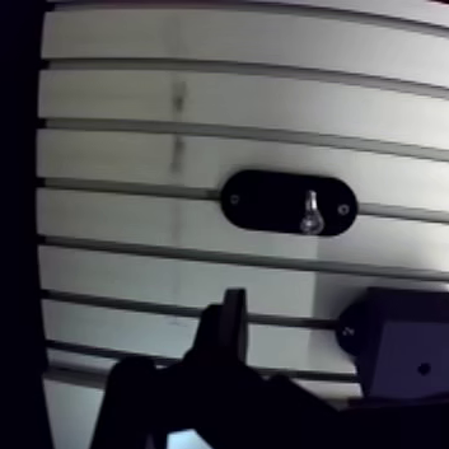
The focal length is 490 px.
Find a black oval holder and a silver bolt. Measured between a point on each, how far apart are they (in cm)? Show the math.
Black oval holder: pixel (253, 201), depth ≈ 36.6 cm
Silver bolt: pixel (309, 211), depth ≈ 35.1 cm
Offset in the image plane ≈ 4.2 cm
Depth offset = 36.6 − 35.1 = 1.5 cm
Distance = √(offset in the image plane² + depth offset²) = √(4.2² + 1.5²) = 4.5 cm
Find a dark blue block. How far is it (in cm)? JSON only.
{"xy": [412, 350], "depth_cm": 33.2}
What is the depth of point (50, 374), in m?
0.408
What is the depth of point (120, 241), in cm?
38.5
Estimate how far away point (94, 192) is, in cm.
37.6
